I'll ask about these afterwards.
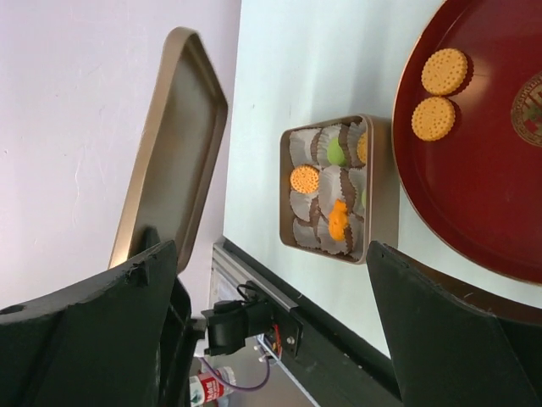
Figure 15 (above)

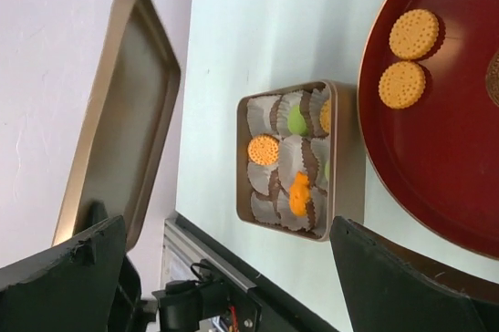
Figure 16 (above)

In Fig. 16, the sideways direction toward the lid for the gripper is left.
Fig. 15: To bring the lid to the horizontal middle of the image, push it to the right.
